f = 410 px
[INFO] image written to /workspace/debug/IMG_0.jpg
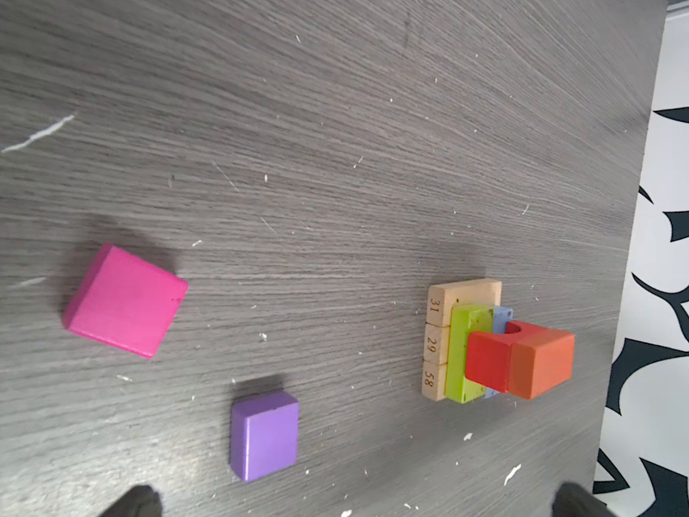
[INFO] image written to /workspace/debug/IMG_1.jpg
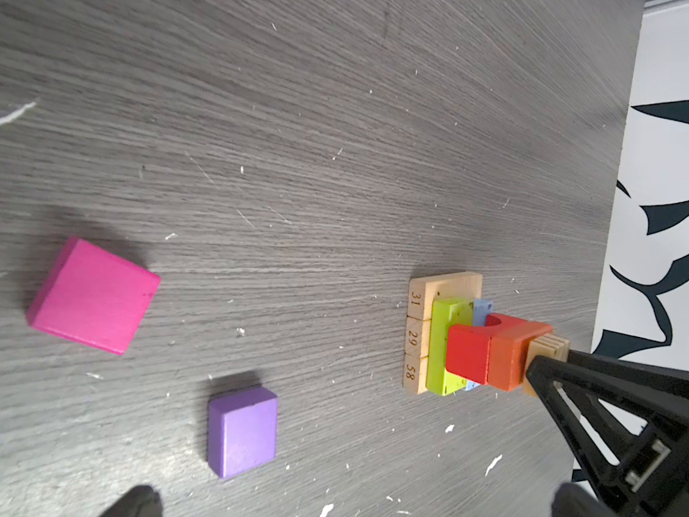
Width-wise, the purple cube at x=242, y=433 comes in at 3.2 centimetres.
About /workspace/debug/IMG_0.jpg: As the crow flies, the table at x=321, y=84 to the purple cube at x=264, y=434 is 15.9 centimetres.
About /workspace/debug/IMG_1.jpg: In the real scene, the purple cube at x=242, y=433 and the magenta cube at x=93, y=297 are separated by 8.5 centimetres, point to point.
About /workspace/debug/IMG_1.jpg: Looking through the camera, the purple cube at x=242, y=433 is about 18.5 centimetres away.
